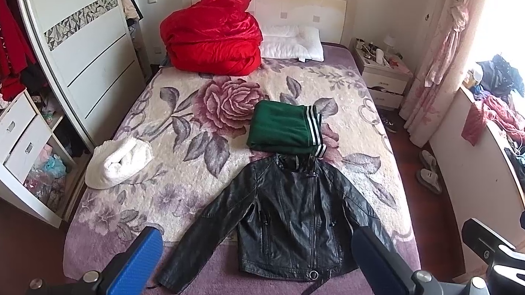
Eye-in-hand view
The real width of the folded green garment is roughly 26.4 cm.
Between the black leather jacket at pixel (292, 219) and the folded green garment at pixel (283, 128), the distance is 33.7 cm.
